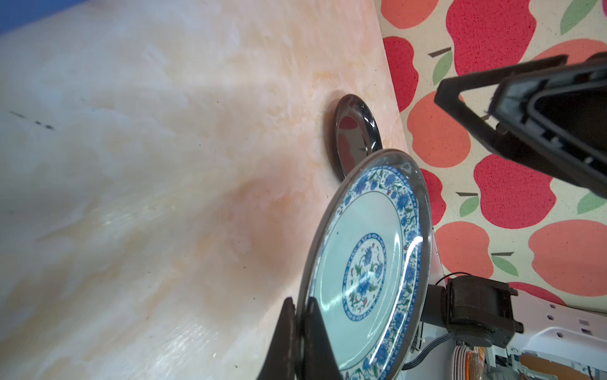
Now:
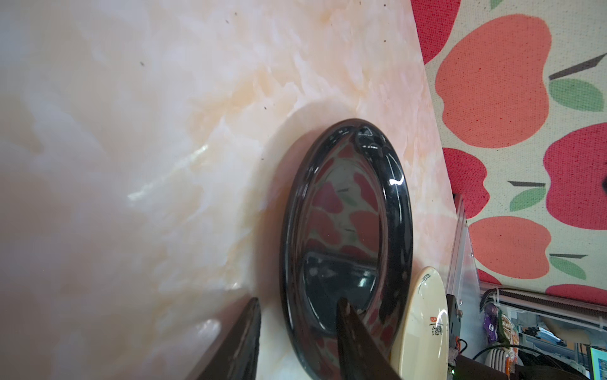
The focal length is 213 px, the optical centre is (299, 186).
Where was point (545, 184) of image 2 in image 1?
[478, 194]
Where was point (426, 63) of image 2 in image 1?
[400, 111]
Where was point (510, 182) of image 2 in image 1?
[457, 193]
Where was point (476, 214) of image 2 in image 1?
[439, 221]
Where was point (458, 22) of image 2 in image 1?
[418, 90]
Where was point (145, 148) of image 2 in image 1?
[304, 75]
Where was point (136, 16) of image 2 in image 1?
[306, 46]
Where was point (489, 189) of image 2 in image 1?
[445, 199]
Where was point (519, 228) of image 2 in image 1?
[468, 232]
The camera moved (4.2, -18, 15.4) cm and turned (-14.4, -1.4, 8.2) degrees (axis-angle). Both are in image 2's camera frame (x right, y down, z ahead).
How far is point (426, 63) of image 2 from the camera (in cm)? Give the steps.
Same point in image 1: (400, 111)
Lens distortion: small, but non-square pixels can throw off triangulation
Depth by eye: about 35.8 cm
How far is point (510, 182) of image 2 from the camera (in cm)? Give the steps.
Same point in image 1: (457, 193)
Lens distortion: small
With the camera's turn undone = (457, 193) rotated by (14.4, 1.4, -8.2) degrees = (467, 114)
Parallax in y = 114 - 182 = -68 px
Pixels from centre = 114 - 186 = -72 px
Depth = (focal length * move down - pixels from centre * move ahead) / parallax = (213 * (-18) - (-72) * 15.4) / (-68) = (-3834 - (-1108.8)) / (-68) = -2725.2 / (-68) = 40.1 cm
